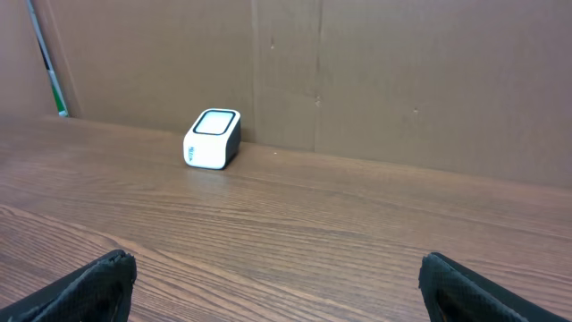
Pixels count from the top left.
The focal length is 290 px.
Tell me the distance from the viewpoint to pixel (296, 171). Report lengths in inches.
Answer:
The depth is 22.3 in.
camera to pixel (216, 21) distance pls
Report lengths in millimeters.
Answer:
624 mm.
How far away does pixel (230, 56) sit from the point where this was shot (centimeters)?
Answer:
It's 64.5 cm away.
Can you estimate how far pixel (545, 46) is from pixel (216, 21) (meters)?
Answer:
0.592 m or so.
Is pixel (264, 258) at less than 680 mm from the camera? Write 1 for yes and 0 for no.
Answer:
1
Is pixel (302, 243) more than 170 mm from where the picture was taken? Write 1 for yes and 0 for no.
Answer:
1
